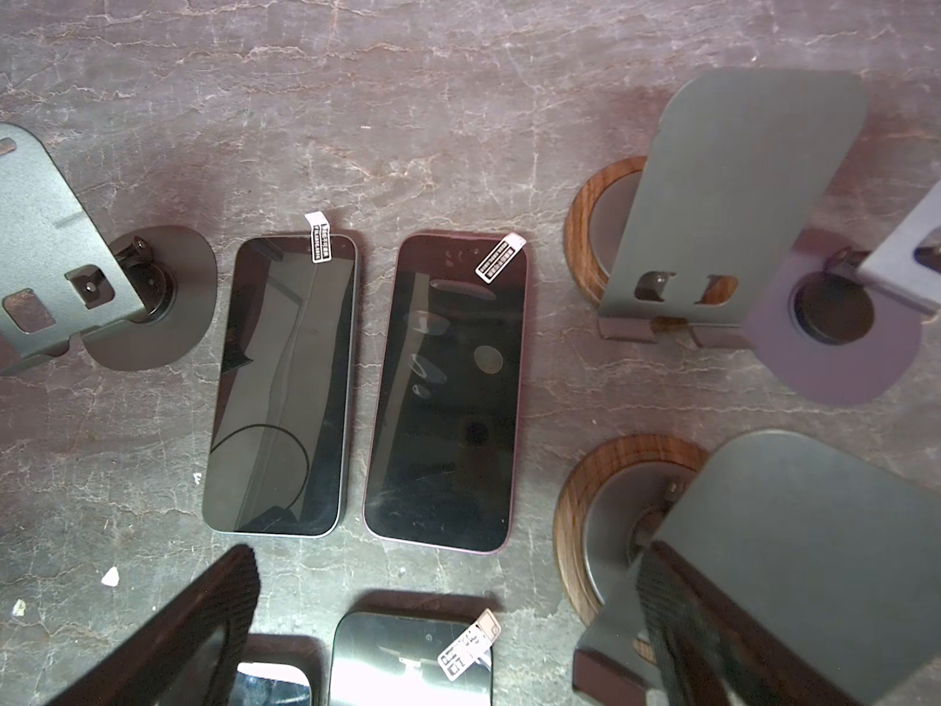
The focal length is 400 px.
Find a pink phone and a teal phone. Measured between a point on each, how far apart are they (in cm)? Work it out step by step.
Pink phone: pixel (444, 392), depth ≈ 19.9 cm
Teal phone: pixel (282, 385), depth ≈ 20.8 cm
Difference in the image plane ≈ 8.5 cm
Depth difference = 20.8 − 19.9 = 0.9 cm
Distance = √(difference in the image plane² + depth difference²) = √(8.5² + 0.9²) = 8.5 cm
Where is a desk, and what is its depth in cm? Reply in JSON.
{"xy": [434, 92], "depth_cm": 25.0}
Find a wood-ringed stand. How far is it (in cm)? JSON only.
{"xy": [734, 195], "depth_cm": 15.2}
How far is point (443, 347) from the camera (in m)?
0.203
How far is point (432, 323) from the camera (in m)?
0.206
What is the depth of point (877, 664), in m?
0.105
